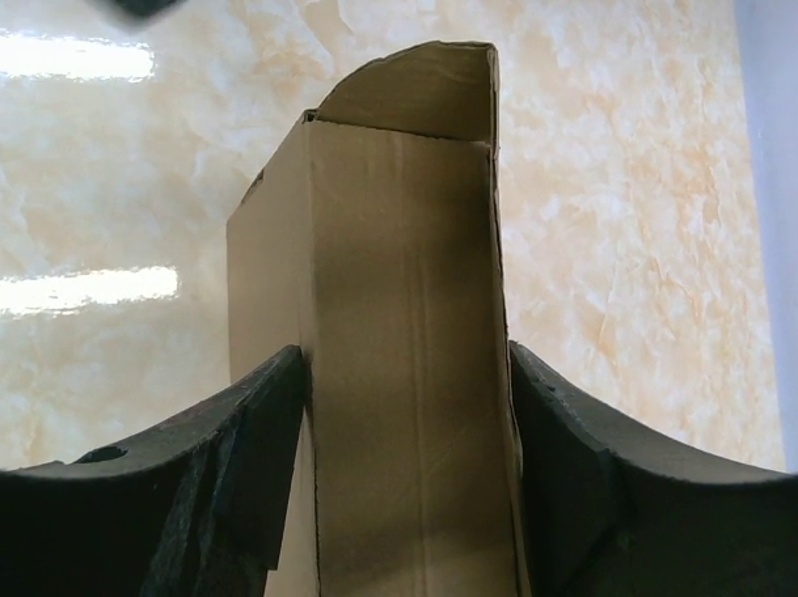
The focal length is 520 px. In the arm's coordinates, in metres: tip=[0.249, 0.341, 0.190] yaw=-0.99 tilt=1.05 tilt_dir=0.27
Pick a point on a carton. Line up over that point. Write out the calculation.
Carton: pixel (400, 335)
Where the gripper would land: (406, 356)
Gap right in the image ≈ -0.007 m
Gap up in the image ≈ 0.006 m
Image right, in the arm's axes = (cos(yaw), sin(yaw)) = (cos(-0.99), sin(-0.99)) = (0.549, -0.836)
Image up, in the arm's axes = (-sin(yaw), cos(yaw)) = (0.836, 0.549)
Move = gap right × image right + gap up × image up = -0.007 × (0.549, -0.836) + 0.006 × (0.836, 0.549) = (0.001, 0.009) m
Target = tip + move = (0.249, 0.341) + (0.001, 0.009) = (0.250, 0.350) m
Distance to move = √(0.001² + 0.009²) = 0.009 m
Lined up already (within 0.02 m)? 0.009 < 0.02, so yes
